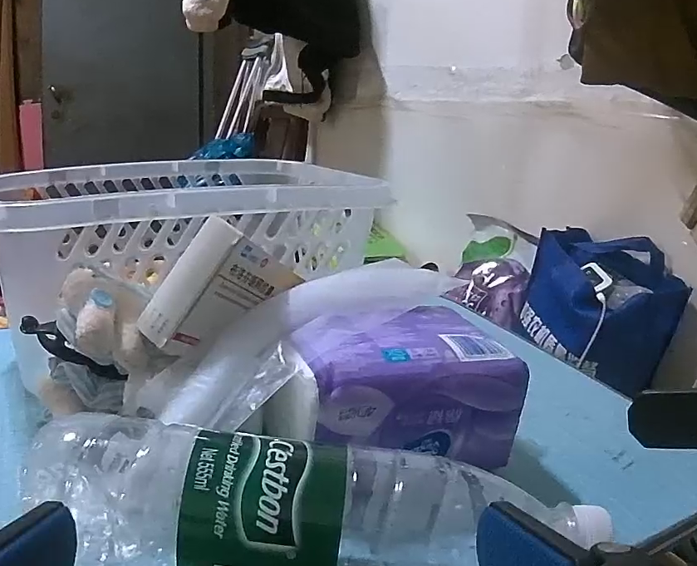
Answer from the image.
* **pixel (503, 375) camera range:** 30.8 cm
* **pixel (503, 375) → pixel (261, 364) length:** 12.3 cm
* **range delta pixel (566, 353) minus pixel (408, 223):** -62.3 cm
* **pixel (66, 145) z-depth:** 250.5 cm
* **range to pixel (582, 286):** 83.7 cm
